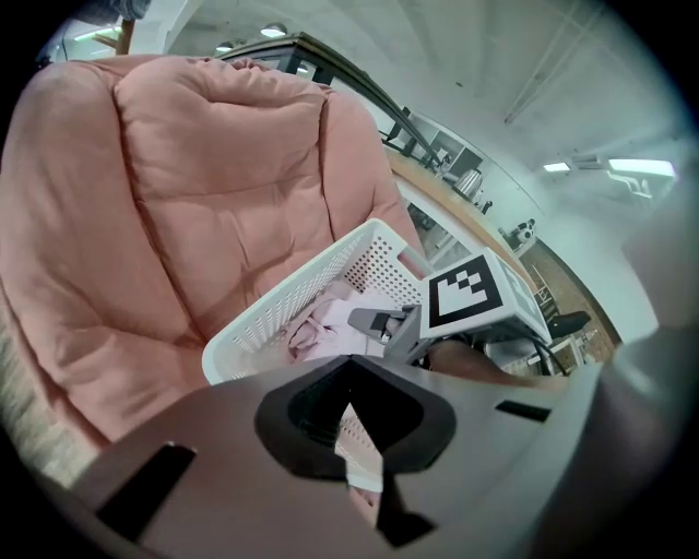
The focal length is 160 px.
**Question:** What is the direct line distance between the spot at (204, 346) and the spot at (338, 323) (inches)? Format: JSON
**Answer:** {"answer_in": 8.5}

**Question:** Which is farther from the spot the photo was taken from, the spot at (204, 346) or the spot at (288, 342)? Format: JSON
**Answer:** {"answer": "spot at (288, 342)"}

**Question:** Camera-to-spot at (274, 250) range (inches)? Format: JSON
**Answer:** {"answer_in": 11.6}

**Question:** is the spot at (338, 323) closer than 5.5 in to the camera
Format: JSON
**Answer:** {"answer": false}

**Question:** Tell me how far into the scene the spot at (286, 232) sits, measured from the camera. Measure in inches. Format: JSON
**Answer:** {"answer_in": 11.9}

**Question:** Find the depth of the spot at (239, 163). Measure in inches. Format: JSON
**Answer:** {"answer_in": 7.1}

